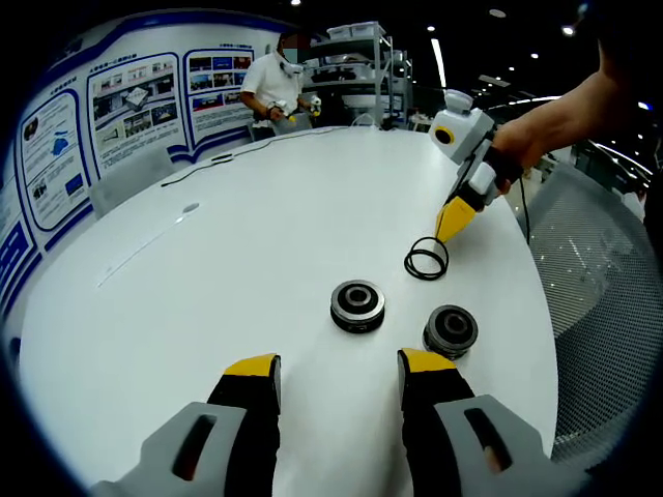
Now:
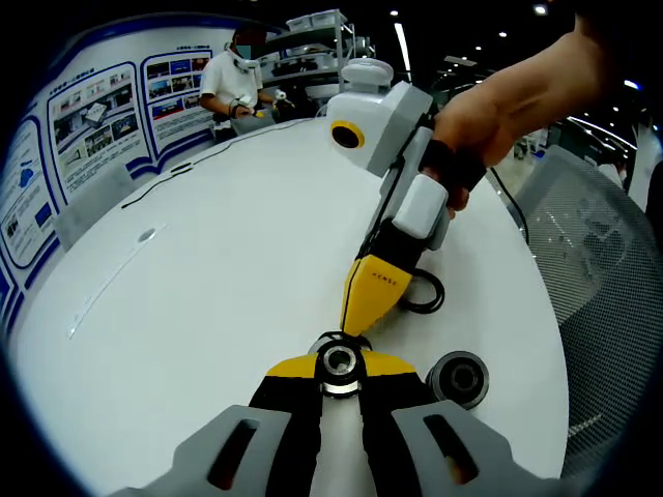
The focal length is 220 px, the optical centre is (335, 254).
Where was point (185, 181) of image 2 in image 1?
[227, 169]
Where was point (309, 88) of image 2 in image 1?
[345, 97]
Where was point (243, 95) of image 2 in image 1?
[281, 99]
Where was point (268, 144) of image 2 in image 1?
[306, 145]
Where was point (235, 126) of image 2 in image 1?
[274, 126]
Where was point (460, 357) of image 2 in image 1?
[454, 309]
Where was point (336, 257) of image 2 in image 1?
[361, 235]
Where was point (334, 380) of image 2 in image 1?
[350, 312]
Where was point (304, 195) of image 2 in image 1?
[338, 189]
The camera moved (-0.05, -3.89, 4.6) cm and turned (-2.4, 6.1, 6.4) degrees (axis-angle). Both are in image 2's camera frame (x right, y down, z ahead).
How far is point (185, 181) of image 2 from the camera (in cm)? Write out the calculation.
In image 1: (227, 169)
Lens distortion: too large to triangulate
Depth by eye ≈ 49.8 cm
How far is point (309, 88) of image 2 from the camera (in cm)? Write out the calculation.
In image 1: (345, 97)
Lens distortion: too large to triangulate
Depth by eye ≈ 233.3 cm
